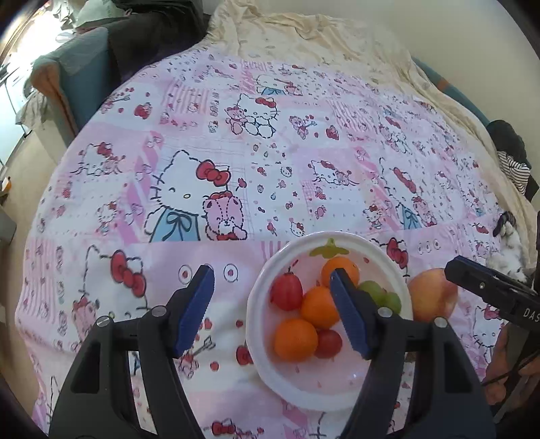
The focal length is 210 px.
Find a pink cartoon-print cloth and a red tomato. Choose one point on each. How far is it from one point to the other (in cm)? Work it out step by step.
Pink cartoon-print cloth: pixel (212, 159), depth: about 25.6 cm
Red tomato: pixel (286, 291), depth: about 18.3 cm
Offset in the image plane: about 17.0 cm
Depth offset = 25.6 - 18.3 = 7.3 cm
Straight-line distance = sqrt(offset in the image plane^2 + depth offset^2) = sqrt(17.0^2 + 7.3^2) = 18.5 cm
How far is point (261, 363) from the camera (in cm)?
14.6
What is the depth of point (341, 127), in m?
0.357
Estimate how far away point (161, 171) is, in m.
0.224
